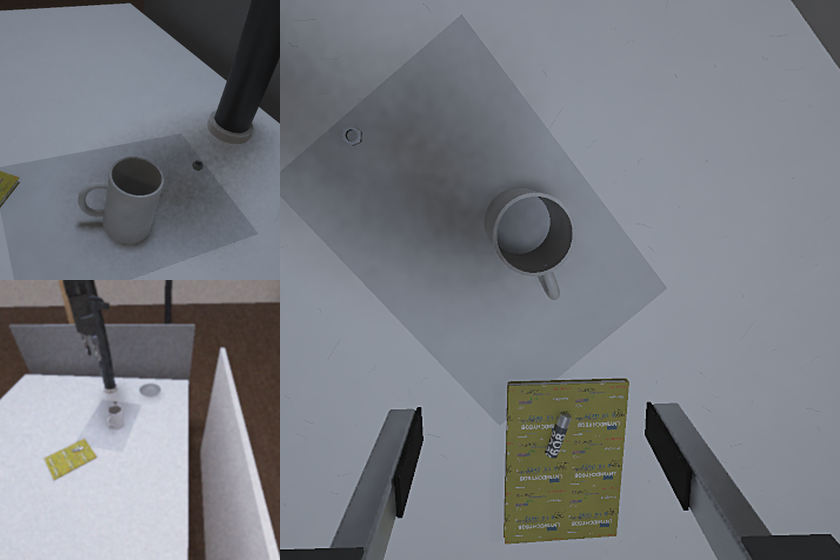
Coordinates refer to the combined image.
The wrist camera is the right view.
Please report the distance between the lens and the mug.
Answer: Approximately 51.6 cm.
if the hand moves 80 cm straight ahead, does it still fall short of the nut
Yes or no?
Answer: no
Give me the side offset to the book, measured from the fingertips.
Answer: Estimate: 7.7 cm to the right.
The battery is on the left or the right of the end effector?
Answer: The answer is right.
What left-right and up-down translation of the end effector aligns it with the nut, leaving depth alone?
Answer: Slide 15.4 cm to the left and 10.5 cm up.
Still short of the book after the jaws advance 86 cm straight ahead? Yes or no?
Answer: no
